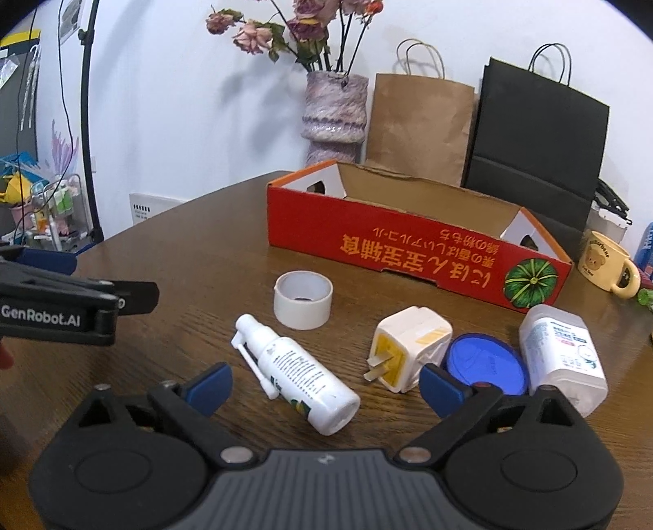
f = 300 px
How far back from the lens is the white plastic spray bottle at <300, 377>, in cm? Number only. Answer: 15.5
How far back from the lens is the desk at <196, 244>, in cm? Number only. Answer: 33.0
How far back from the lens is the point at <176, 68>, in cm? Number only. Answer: 67.5
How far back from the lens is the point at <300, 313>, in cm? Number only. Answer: 21.8
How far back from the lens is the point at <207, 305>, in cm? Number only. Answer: 24.1
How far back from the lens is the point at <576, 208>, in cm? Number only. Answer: 39.8
